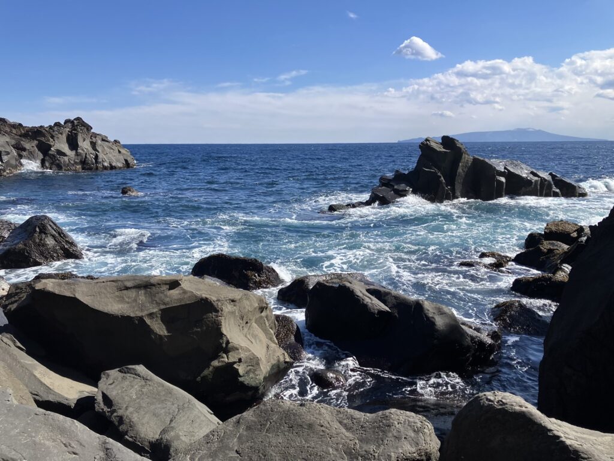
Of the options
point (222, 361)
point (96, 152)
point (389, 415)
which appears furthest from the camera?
point (96, 152)

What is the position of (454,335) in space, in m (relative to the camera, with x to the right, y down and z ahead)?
(2.77, 1.96, 9.20)

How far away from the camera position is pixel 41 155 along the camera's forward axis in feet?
184

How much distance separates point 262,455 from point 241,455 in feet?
0.67

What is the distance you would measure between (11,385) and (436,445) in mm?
4968

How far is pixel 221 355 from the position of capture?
7.35 meters

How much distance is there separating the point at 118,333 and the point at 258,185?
3564 cm

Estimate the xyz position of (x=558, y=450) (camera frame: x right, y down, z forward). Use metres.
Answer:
(1.97, 1.72, 3.85)

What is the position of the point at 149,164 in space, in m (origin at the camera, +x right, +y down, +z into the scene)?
(-23.98, -10.06, 74.56)

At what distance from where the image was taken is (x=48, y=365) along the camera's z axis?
23.2 feet

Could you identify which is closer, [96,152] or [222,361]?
[222,361]

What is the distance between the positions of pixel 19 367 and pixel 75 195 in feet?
103

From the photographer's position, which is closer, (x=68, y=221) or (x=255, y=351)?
(x=255, y=351)

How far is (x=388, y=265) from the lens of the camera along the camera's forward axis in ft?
54.2

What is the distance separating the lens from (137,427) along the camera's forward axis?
18.5 feet

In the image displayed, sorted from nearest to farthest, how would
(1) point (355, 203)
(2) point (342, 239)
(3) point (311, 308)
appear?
(3) point (311, 308), (2) point (342, 239), (1) point (355, 203)

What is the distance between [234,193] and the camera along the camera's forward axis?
36.8 meters

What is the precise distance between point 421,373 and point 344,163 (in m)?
64.1

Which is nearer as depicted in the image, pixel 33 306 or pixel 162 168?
pixel 33 306

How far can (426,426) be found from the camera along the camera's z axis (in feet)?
16.8

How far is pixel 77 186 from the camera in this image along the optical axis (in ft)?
135

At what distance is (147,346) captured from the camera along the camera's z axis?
7.34 m

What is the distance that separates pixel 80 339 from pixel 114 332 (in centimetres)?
59
